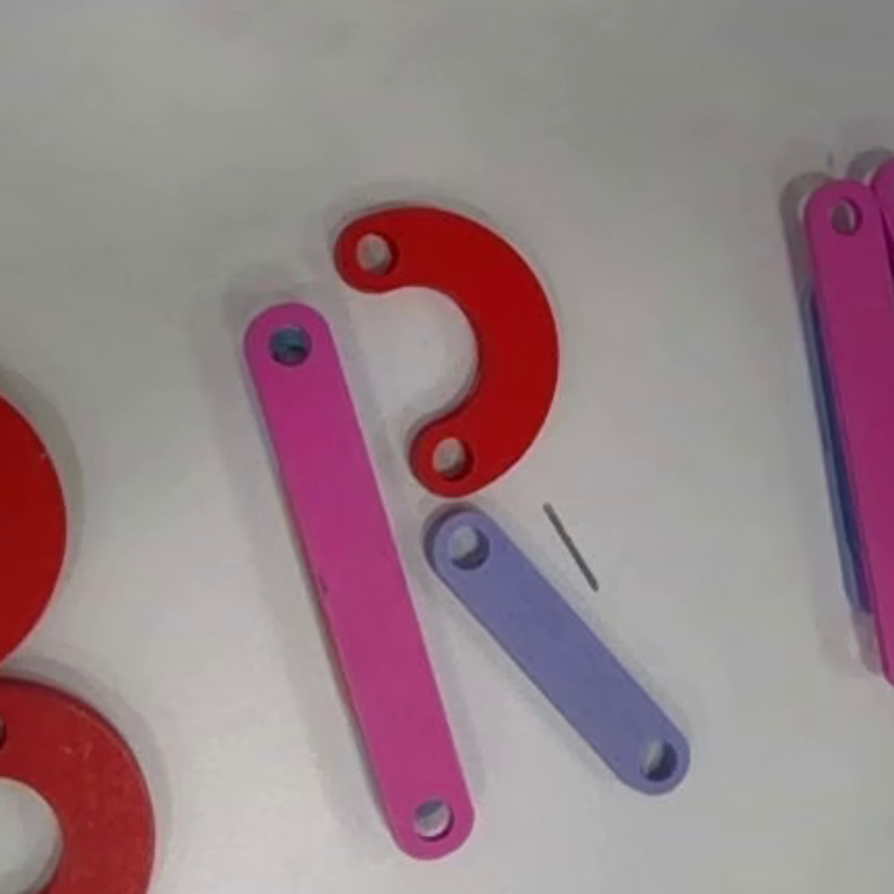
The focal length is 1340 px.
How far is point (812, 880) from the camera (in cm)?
33.8
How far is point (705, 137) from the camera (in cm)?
33.3
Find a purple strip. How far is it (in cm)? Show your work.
Location: (560, 651)
Edge pixels: (437, 514), (676, 785)
Span in pixels = √((676 − 437)² + (785 − 514)²) = 361 px
True span ≈ 9.1 cm
Distance = focal length × true span / span in pixels = 1340 × 9.1 / 361 = 33.8 cm
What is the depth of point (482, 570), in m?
0.314
